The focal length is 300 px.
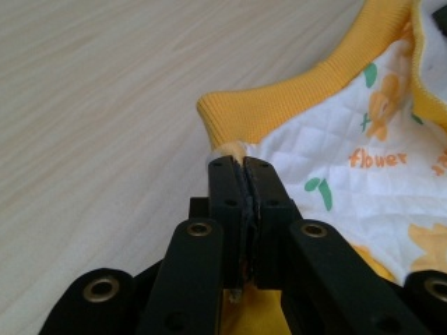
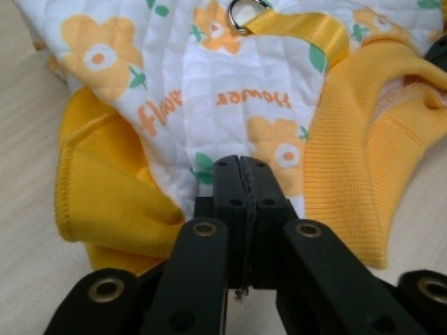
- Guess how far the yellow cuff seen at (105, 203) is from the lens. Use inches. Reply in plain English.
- 3.2 inches, roughly.
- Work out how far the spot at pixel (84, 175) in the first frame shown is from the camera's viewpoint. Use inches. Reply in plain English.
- It's 7.1 inches away.
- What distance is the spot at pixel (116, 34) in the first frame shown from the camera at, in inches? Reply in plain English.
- Its depth is about 9.4 inches.
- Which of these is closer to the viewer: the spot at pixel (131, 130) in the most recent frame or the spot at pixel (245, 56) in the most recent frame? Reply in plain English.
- That's the spot at pixel (131, 130) in the most recent frame.
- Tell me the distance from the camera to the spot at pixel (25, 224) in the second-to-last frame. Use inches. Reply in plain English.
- About 6.5 inches from the camera.
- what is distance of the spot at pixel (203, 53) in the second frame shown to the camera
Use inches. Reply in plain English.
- Roughly 5.0 inches.
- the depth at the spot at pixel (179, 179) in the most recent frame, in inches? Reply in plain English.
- 3.9 inches, roughly.
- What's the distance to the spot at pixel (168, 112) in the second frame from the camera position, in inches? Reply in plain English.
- Close to 4.0 inches.
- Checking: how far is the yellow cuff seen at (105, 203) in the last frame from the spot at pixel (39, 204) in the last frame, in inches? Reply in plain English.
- It comes to 2.1 inches.
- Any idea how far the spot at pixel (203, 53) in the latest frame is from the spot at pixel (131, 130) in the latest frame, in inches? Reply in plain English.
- roughly 2.0 inches
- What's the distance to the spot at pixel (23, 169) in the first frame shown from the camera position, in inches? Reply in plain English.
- Maybe 7.1 inches.
